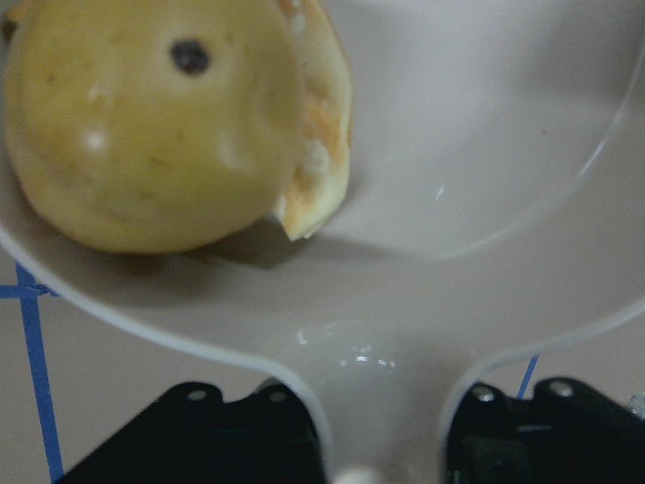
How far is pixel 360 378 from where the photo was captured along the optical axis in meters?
0.13

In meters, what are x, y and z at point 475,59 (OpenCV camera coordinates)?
(0.055, -0.069, 0.179)

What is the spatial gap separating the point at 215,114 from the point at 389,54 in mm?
97

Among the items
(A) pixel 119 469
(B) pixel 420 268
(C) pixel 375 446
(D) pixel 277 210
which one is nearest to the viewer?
(A) pixel 119 469

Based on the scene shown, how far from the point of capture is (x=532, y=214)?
0.589 feet

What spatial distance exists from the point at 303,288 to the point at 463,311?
0.172ft

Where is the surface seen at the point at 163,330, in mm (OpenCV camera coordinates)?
(-45, 24, 127)

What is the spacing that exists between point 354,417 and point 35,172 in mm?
96

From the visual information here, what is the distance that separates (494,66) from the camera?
7.06 inches

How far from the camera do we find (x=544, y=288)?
0.15 metres

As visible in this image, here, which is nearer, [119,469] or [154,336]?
[119,469]

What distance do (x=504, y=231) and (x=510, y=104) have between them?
5.0 cm

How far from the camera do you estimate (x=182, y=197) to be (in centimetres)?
10.8

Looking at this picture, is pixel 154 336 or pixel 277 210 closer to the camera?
pixel 154 336

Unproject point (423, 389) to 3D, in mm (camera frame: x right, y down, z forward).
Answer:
(24, 39, 123)

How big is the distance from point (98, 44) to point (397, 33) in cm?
11.2

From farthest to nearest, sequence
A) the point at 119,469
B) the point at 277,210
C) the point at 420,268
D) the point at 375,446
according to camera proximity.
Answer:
the point at 420,268 > the point at 277,210 > the point at 375,446 > the point at 119,469

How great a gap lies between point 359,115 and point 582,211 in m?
0.09

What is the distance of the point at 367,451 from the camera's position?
0.372 ft

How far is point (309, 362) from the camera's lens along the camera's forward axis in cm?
12.8

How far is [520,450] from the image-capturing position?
91mm

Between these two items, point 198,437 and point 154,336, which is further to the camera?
point 154,336

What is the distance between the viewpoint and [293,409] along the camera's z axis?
107 millimetres
